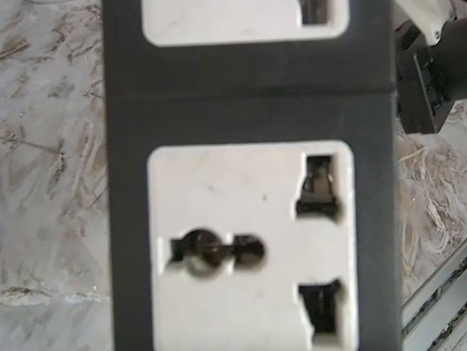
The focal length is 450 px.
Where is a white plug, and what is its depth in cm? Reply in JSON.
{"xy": [252, 209], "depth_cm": 6.6}
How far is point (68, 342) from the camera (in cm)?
28.3
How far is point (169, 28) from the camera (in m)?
0.065
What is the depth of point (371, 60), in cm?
6.5
